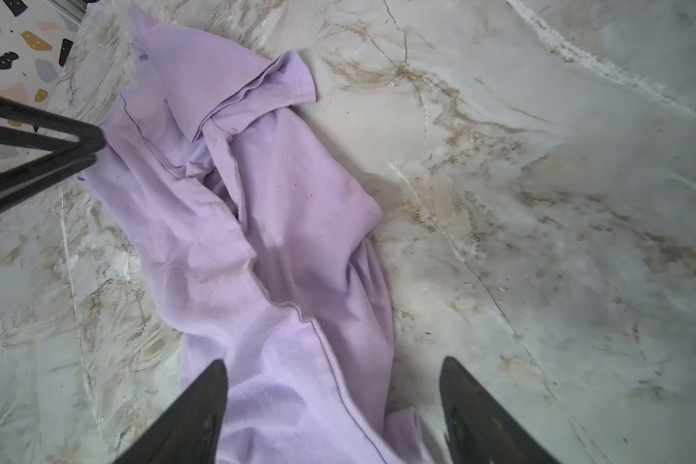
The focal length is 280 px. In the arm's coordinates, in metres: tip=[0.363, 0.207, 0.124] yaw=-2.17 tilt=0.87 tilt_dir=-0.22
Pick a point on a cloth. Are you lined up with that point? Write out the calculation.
Cloth: at (245, 216)
Spot straight below the gripper: (389, 345)
Offset right in the image ≈ -0.116 m
Offset up in the image ≈ 0.094 m
Image right, in the arm's axes = (cos(yaw), sin(yaw)) = (cos(-2.17), sin(-2.17)) = (-0.564, -0.826)
Image up, in the arm's axes = (-sin(yaw), cos(yaw)) = (0.826, -0.564)
Move = offset right × image right + offset up × image up = -0.116 × (-0.564, -0.826) + 0.094 × (0.826, -0.564) = (0.143, 0.043) m
New position = tip + move = (0.363, 0.207) + (0.143, 0.043) = (0.506, 0.250) m
Distance to move = √(0.143² + 0.043²) = 0.149 m
Lined up (within 0.02 m)? 0.149 ≥ 0.02, so no
